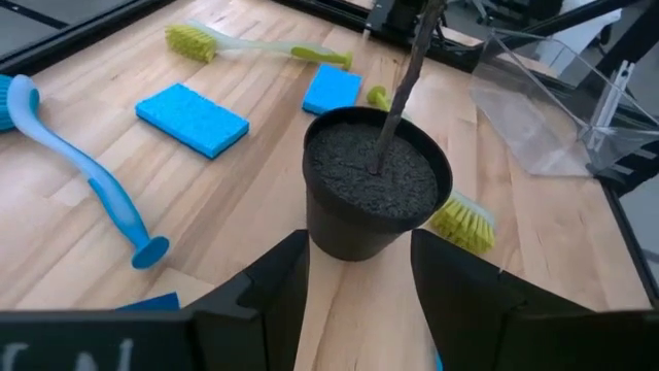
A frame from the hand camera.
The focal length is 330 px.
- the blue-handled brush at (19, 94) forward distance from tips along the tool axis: 8.7 inches.
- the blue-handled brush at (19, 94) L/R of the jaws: Left.
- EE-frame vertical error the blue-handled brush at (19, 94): 1.3 inches up.
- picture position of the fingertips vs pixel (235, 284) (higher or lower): Higher.
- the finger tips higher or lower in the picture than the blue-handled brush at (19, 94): Lower.
